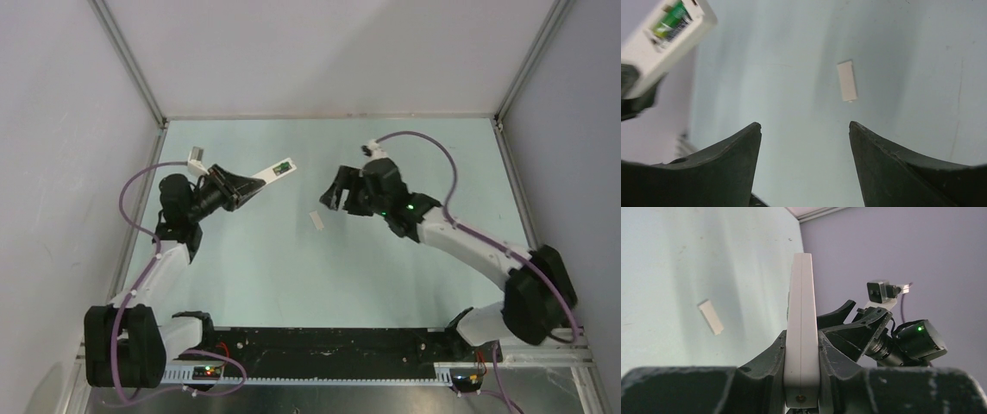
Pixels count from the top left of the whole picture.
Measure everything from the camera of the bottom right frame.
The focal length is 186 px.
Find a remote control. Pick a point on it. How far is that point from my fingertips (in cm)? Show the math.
Where the fingertips would meet: at (803, 334), depth ≈ 14.9 cm
Remote control: at (802, 315), depth ≈ 12.8 cm
Ahead = object depth − fingertip depth = 12.8 − 14.9 = -2.1 cm
Right of the fingertips ≈ 0.0 cm
Down from the fingertips ≈ -1.6 cm
Straight-line distance = √(ahead² + right² + down²) = √((-2.1)² + 0.0² + (-1.6)²) = 2.6 cm
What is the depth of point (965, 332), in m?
0.742
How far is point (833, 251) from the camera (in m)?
0.896
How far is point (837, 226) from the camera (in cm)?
88.2
